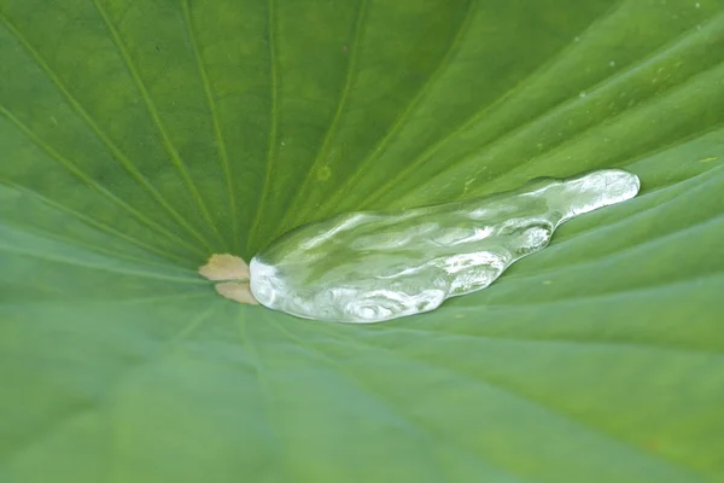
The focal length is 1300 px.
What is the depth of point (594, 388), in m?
0.196
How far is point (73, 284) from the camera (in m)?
0.233
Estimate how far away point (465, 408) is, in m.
0.197
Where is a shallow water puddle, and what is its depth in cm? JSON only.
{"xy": [420, 249], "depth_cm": 27.3}
